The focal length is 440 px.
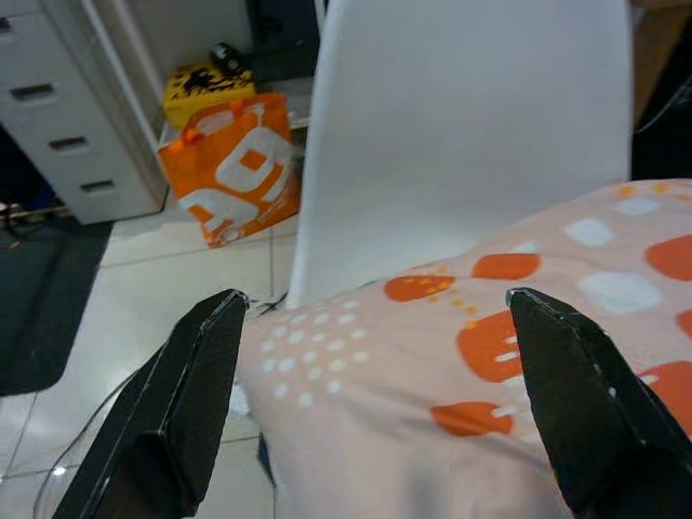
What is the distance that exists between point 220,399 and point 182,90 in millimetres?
1350

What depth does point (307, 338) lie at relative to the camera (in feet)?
1.472

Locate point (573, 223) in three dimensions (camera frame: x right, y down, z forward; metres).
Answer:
(0.247, -0.039, 0.478)

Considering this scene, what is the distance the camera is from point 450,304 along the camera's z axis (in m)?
0.432

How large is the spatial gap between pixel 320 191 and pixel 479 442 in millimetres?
312

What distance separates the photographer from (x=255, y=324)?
0.506 metres

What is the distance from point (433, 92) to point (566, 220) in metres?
0.204

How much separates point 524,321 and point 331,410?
0.320m

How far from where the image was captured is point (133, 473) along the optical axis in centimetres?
6.4

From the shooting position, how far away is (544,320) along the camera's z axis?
9.4 cm

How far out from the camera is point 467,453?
0.317 metres

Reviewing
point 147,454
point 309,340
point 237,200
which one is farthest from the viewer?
point 237,200

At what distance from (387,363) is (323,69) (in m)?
0.291

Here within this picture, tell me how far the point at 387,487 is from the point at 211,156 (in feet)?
3.033

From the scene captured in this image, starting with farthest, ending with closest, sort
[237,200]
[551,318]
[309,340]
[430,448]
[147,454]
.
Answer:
[237,200]
[309,340]
[430,448]
[551,318]
[147,454]

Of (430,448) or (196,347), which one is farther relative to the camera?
(430,448)

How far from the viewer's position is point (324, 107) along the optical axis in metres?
0.450

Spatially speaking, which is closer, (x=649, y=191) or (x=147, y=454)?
(x=147, y=454)

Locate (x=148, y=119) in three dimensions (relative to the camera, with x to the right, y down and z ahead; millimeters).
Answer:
(-584, -411, 1291)

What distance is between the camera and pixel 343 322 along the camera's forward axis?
0.450 meters

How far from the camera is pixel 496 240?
0.500 meters

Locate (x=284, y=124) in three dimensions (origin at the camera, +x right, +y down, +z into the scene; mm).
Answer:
(-166, -357, 1171)

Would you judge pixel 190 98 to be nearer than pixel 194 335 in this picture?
No
